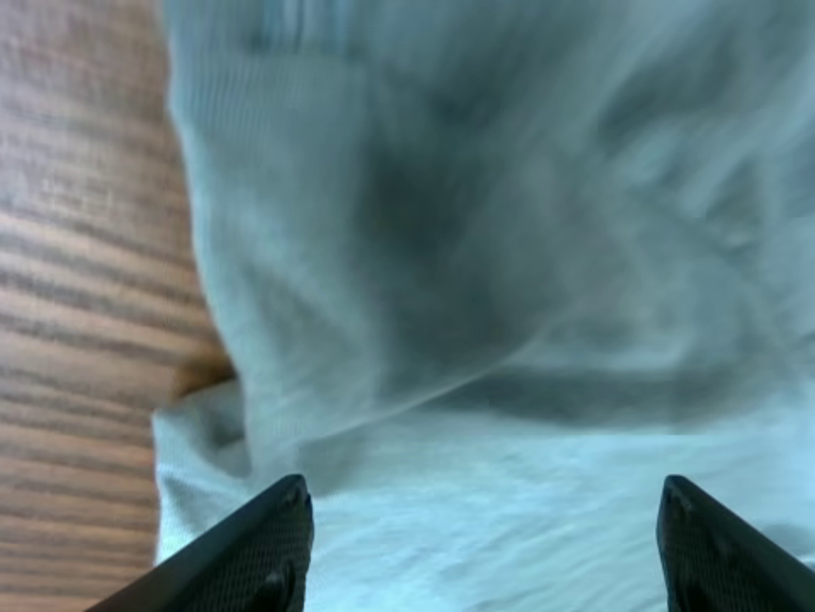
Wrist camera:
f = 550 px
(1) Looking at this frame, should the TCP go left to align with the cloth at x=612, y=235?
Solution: no
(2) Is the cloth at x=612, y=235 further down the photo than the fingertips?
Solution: No.
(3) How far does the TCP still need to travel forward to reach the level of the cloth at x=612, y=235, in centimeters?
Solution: Close to 1.3 cm.
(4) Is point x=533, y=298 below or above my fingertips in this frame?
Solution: In the frame, point x=533, y=298 is above the fingertips.
